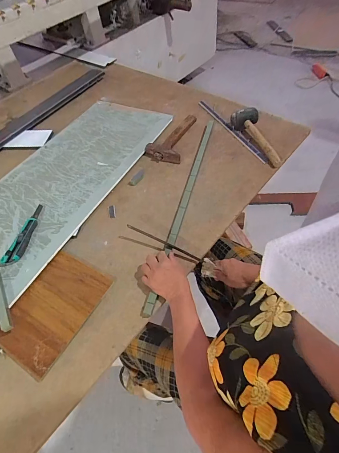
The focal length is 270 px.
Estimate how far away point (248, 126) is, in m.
0.826
